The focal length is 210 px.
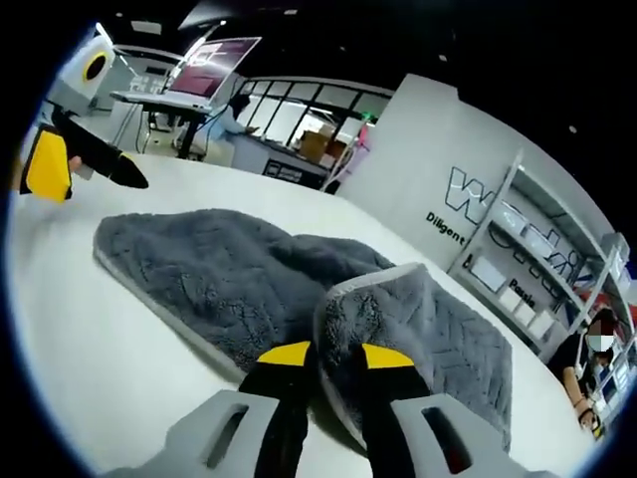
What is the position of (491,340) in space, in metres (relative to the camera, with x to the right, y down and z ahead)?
(0.157, 0.089, 0.147)

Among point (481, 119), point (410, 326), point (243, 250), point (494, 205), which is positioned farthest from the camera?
point (481, 119)

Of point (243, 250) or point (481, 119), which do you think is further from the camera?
point (481, 119)

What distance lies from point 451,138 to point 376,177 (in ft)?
3.585

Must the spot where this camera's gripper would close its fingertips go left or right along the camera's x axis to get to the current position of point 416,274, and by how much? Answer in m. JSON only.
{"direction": "right", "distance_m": 0.052}

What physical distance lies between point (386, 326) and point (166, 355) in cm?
13.5

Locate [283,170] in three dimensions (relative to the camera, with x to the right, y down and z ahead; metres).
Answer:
(-0.498, -0.824, 2.072)

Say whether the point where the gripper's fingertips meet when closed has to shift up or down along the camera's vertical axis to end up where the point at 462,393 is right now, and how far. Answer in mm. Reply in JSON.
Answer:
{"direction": "down", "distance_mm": 62}

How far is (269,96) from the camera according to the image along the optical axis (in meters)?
4.175

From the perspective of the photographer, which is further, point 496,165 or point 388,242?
point 496,165

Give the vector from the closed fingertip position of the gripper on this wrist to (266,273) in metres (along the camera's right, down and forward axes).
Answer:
(-0.060, -0.037, 0.026)

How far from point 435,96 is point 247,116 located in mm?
4780

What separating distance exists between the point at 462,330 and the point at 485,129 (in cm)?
281.0

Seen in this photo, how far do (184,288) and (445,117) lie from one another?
2892mm

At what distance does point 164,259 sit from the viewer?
109 mm

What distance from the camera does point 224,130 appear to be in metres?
1.880

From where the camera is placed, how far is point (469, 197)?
1972 mm

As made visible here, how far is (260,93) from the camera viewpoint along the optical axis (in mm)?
4322

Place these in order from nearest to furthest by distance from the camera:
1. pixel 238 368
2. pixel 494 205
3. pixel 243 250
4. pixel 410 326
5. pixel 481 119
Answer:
1. pixel 238 368
2. pixel 410 326
3. pixel 243 250
4. pixel 494 205
5. pixel 481 119

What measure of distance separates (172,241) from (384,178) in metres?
2.543

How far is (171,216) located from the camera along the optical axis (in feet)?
0.477

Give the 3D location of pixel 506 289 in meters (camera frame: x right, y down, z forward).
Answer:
(1.731, 0.397, 1.514)

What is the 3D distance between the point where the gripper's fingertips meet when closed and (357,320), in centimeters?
2.3

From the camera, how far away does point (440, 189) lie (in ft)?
7.020

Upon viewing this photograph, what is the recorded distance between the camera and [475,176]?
6.246 ft

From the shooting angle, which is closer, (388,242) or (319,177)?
(388,242)

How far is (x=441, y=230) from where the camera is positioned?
2.183 m
